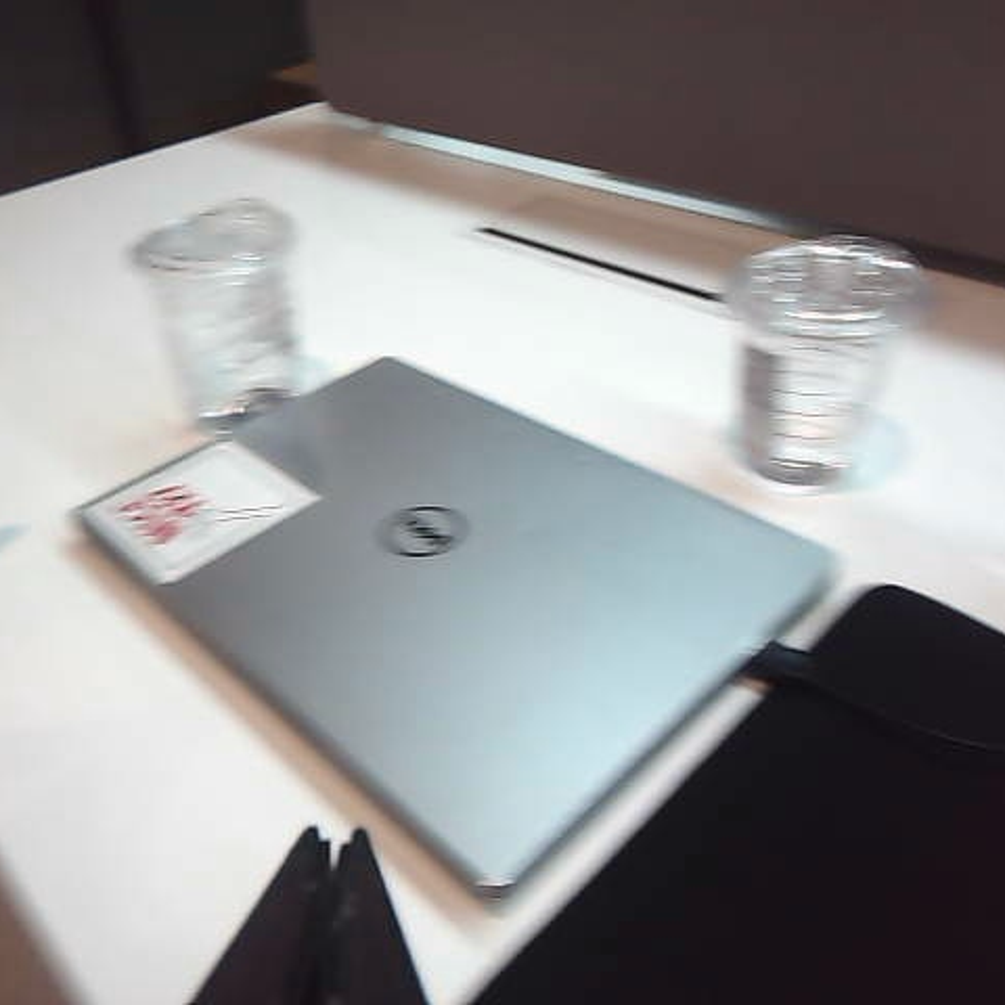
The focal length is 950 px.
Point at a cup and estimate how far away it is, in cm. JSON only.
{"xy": [819, 304], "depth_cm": 45.2}
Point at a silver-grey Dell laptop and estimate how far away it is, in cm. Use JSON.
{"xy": [484, 606], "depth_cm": 42.7}
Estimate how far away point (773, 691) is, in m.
0.392
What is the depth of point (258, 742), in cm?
39.6
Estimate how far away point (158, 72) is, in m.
2.716
